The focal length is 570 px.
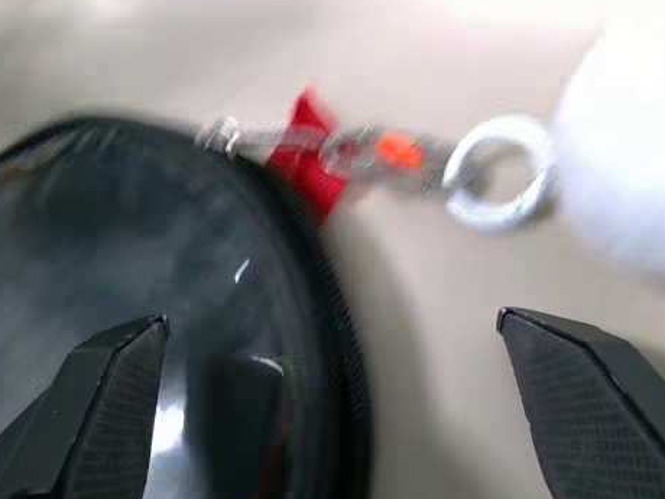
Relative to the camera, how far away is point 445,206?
0.129 m

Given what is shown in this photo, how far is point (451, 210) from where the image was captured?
126 millimetres

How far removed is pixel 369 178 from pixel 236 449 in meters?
0.070

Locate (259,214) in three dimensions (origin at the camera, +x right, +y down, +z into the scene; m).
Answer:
(-0.015, -0.007, 0.117)

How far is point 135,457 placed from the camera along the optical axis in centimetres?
7.6

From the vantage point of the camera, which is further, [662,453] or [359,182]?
[359,182]

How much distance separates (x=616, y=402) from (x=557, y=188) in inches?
2.27

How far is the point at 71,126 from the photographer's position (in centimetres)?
15.5

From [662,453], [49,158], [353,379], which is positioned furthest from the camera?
[49,158]

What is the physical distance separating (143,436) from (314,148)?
0.286 feet

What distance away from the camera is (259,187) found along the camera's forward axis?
0.406ft

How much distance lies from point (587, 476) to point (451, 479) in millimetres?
28

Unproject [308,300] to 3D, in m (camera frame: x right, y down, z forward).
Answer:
(-0.005, 0.009, 0.106)

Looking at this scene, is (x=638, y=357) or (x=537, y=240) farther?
(x=537, y=240)

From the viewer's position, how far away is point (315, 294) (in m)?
0.107

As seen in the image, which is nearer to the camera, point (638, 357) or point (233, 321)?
point (638, 357)

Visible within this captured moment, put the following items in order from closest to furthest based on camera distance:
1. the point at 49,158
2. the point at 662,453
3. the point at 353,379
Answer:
the point at 662,453 → the point at 353,379 → the point at 49,158

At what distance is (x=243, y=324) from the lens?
0.109m

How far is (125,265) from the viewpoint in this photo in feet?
0.424

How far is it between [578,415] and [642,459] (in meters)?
0.014

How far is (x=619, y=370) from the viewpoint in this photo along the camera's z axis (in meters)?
0.075

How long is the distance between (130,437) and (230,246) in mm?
51

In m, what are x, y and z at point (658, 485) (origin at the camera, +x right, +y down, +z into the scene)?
(0.036, 0.026, 0.064)
